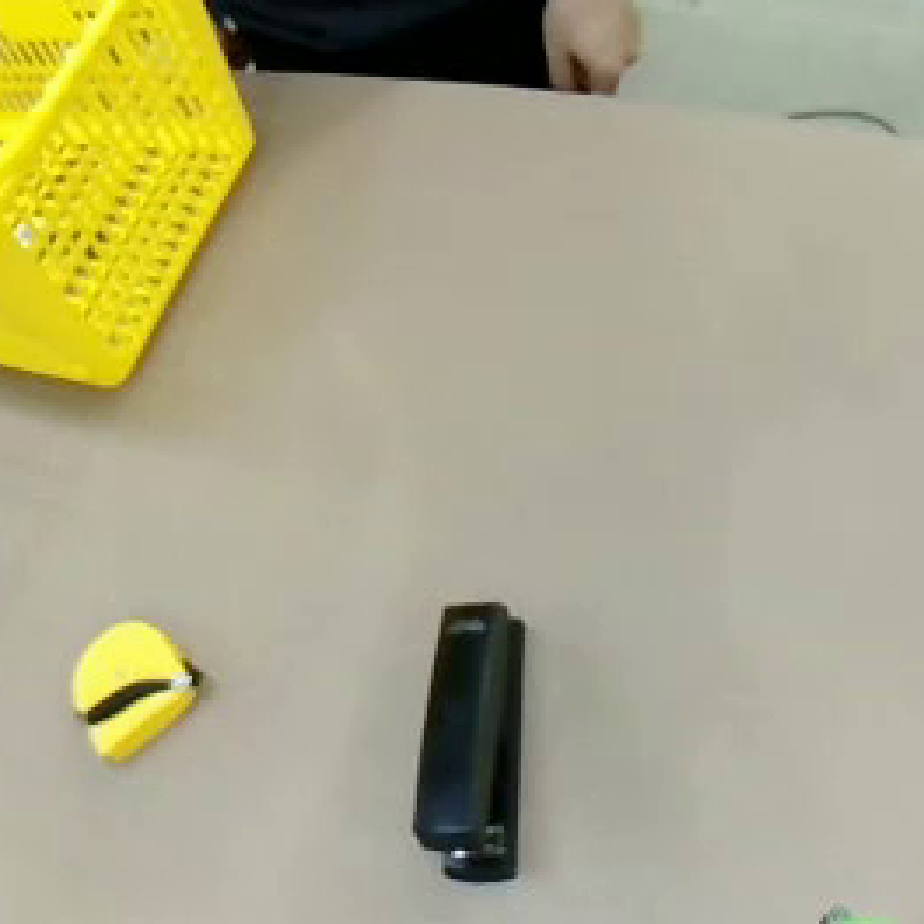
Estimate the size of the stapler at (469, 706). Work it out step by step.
Physical span ≈ 12.0 cm
Edges: (464, 880), (473, 604)
Apparent span = √((473 - 464)² + (880 - 604)²) = 276 px
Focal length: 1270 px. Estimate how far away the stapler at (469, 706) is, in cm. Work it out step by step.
Depth = focal length · physical span / apparent span = 1270 · 12.0 / 276 = 55.2 cm
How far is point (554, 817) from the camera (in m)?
0.544
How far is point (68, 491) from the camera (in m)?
0.705
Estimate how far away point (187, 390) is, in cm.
70.3
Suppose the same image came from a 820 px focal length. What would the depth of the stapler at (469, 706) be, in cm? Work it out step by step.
Depth = focal length · physical span / apparent span = 820 · 12.0 / 276 = 35.7 cm
